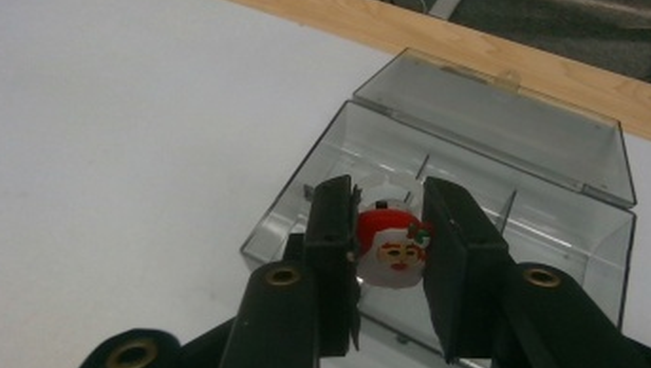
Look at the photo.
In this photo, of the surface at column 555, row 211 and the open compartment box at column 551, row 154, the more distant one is the open compartment box at column 551, row 154.
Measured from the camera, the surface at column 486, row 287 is 73 millimetres away.
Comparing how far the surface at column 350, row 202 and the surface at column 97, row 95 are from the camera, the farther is the surface at column 97, row 95.
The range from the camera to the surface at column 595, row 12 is 1495 millimetres.
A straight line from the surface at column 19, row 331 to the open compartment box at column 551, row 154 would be 359 millimetres long.
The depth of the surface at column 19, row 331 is 235 millimetres.
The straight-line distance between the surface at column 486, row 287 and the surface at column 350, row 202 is 35 millimetres.
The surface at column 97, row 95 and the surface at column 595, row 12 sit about 1760 millimetres from each other.
